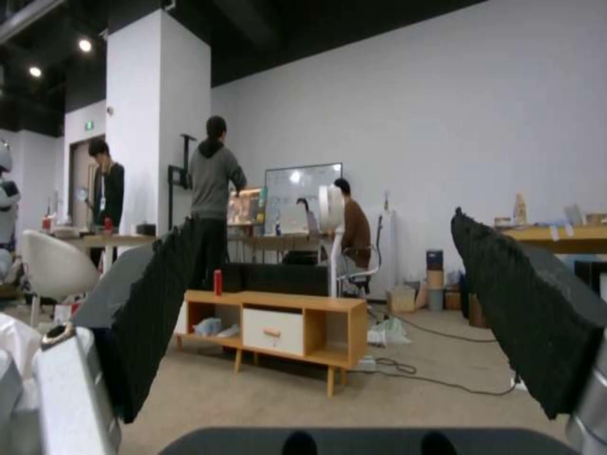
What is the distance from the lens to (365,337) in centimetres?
184.2

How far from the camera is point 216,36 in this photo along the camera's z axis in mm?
5530

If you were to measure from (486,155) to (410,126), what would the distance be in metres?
1.02

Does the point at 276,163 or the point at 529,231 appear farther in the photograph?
the point at 276,163

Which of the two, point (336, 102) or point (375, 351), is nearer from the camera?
point (375, 351)

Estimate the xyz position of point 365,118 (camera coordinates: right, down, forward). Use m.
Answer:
(0.920, -1.245, 4.670)

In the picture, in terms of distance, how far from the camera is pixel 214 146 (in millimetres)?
2934

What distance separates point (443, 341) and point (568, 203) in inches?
86.89

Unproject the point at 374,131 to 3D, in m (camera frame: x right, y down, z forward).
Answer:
(1.037, -1.076, 4.595)

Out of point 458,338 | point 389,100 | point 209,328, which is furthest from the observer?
point 389,100

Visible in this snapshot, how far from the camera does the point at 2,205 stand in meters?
2.17

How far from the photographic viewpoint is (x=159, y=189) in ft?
13.19

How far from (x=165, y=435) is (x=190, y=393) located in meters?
0.38

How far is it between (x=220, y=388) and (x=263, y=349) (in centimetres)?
29.7

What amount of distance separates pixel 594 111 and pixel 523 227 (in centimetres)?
144.1

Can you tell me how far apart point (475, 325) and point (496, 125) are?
6.576ft

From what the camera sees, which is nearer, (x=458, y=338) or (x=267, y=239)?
(x=458, y=338)

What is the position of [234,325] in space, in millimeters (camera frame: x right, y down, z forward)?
(-504, 525, 2200)

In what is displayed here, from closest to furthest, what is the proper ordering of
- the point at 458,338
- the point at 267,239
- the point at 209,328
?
1. the point at 209,328
2. the point at 458,338
3. the point at 267,239

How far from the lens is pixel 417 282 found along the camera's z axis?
411.4 centimetres

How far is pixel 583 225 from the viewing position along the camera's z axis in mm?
2910

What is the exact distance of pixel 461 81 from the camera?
4.06 metres

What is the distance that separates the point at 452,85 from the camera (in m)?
4.11
